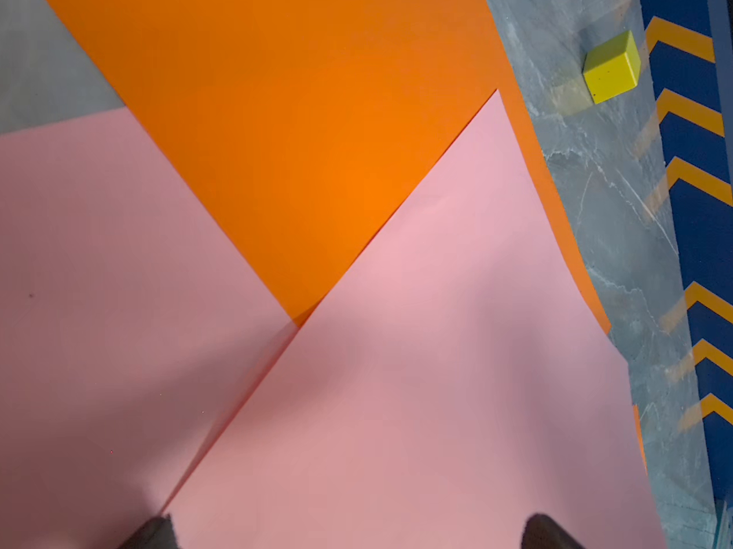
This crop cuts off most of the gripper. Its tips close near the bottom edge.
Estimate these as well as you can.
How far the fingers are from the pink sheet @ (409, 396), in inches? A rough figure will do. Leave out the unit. 3
